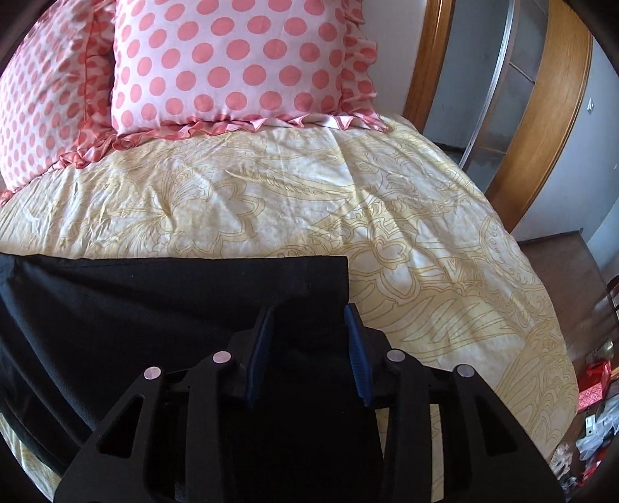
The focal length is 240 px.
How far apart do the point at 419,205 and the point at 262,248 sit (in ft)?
0.47

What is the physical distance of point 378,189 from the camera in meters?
0.20

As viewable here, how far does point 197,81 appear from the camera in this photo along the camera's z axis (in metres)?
0.21

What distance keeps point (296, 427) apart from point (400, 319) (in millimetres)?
83

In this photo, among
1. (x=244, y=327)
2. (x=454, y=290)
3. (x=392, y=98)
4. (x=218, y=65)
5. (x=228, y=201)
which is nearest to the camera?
(x=244, y=327)

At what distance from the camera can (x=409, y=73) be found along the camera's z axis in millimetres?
381

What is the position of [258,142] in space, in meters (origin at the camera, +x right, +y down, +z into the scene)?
(-0.058, -0.125, 0.246)

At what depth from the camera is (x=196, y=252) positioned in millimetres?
146

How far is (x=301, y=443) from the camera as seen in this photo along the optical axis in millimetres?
84

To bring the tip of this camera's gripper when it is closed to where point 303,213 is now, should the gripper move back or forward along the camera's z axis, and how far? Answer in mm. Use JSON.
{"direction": "forward", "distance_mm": 48}

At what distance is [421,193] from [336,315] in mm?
156

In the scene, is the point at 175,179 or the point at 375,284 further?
the point at 175,179

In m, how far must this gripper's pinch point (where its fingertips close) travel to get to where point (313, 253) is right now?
0.04

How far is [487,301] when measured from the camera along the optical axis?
0.14 m

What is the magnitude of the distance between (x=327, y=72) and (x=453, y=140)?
2.37 metres

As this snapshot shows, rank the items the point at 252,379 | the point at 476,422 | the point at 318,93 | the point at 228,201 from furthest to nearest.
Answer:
1. the point at 318,93
2. the point at 228,201
3. the point at 252,379
4. the point at 476,422

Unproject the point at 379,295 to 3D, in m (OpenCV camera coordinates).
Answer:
(0.042, 0.026, 0.138)

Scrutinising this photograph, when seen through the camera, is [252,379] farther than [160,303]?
No

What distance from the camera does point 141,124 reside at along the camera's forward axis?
9.64 inches

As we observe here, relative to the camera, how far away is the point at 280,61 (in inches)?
8.54

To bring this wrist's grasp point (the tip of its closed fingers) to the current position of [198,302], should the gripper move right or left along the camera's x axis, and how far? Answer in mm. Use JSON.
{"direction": "left", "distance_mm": 61}

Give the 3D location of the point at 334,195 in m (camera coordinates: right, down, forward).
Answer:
(0.021, -0.047, 0.192)

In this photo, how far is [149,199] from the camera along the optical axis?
17.7 centimetres

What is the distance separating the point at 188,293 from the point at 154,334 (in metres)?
0.03

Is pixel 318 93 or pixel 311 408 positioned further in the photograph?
pixel 318 93

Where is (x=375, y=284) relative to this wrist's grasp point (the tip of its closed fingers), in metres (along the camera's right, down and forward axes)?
(0.039, -0.016, 0.013)

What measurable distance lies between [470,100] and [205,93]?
2.43 m
